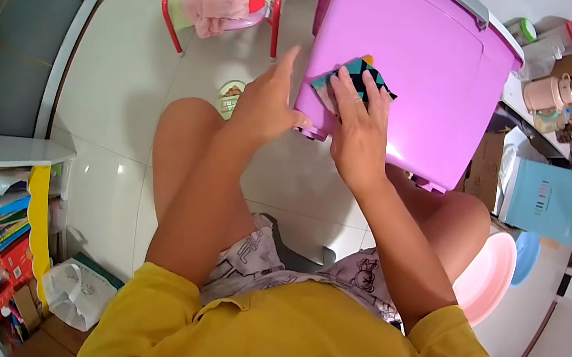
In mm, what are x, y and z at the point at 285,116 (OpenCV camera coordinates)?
(-1, -72, 282)

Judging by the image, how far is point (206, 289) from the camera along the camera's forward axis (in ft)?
1.086

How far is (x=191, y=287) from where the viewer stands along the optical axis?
0.252 m

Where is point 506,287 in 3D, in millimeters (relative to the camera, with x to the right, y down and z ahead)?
(739, 403, 539)

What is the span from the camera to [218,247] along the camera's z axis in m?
0.297

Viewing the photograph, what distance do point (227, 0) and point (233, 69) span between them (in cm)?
26.6

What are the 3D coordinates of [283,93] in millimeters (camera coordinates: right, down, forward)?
(-4, -98, 277)

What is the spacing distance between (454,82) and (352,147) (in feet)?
0.684

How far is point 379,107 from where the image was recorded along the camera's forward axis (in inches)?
11.48

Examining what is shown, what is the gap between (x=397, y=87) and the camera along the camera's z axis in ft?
0.997

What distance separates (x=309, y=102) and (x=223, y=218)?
19.1 centimetres

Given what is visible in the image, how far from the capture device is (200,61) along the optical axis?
75.2cm

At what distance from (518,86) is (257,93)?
84.4 centimetres

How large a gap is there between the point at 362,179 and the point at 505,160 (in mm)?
710

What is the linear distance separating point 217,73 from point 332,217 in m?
0.657

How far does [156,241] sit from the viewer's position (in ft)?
0.875

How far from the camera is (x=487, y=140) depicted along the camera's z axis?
0.693 metres

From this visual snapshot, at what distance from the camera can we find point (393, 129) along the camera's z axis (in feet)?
1.060
